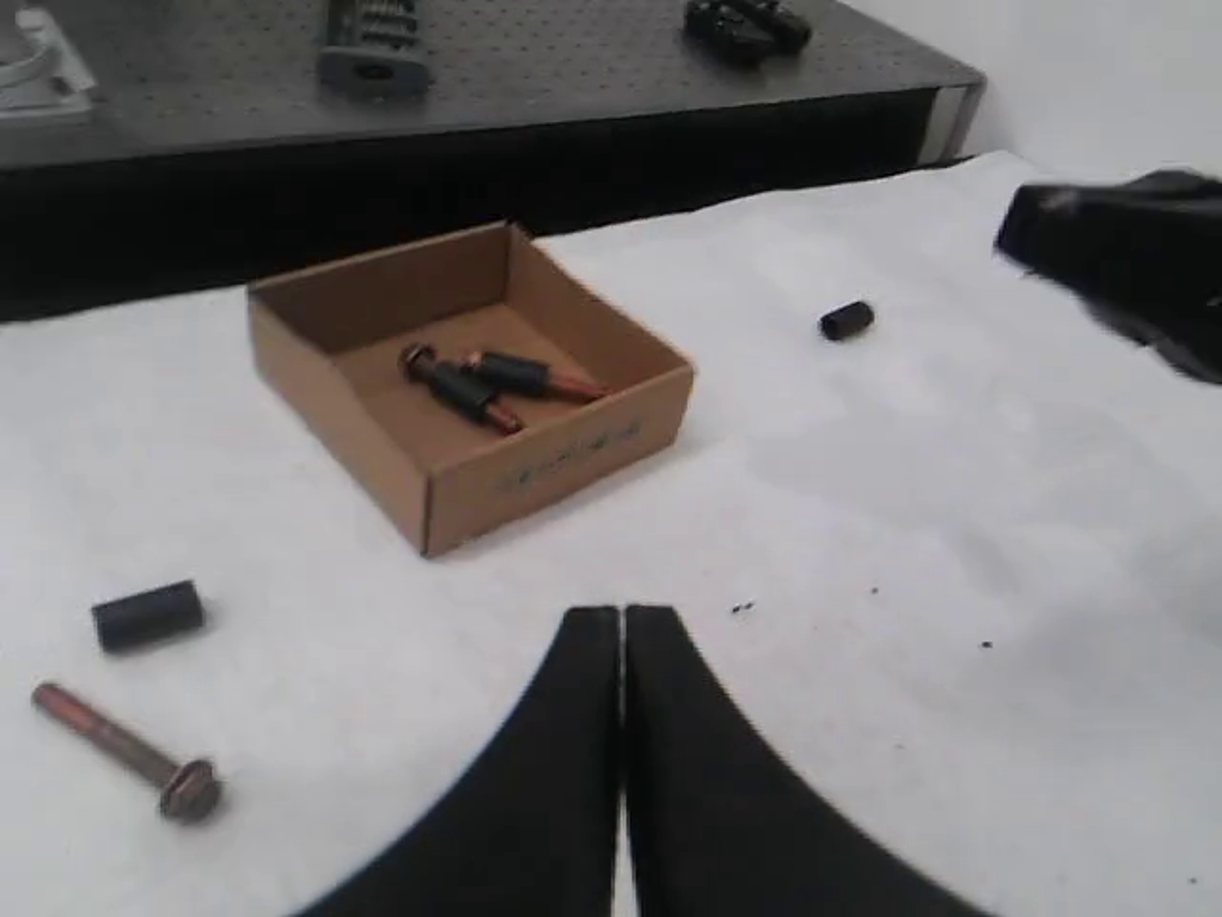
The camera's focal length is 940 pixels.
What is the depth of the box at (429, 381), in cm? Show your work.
Actual size ≈ 15.6 cm
Edge pixels: (315, 433), (606, 303)
Size in pixels = sqrt((606 - 315)^2 + (433 - 303)^2) = 319 px
Distance from the camera = focal length * actual size / size in pixels = 940 * 15.6 / 319 = 46.0 cm
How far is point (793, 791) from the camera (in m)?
0.076
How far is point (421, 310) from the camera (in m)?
0.499
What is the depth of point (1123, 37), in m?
0.762
